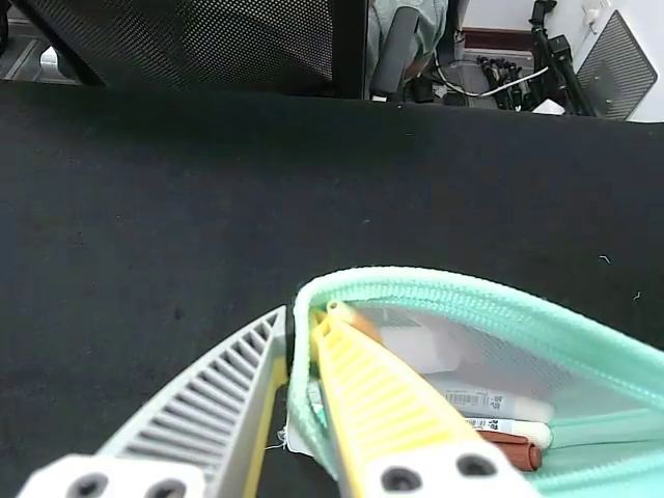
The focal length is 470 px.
What depth does the camera see the point at (135, 339) at (centimetres)?
27.9
Find the distance between the point at (243, 23) and the camera. I need it in centimetres.
39.0
Compute the depth of the point at (545, 168) in camera coordinates. I need it in centimetres.
32.8
whether the point at (357, 165) is farther from the viewer than the point at (115, 24)
nope
Calculate the distance from the point at (243, 23) to the point at (357, 165). I need it in centimetres.
16.8
What is the depth value of the point at (288, 248) (centimetres)?
30.3
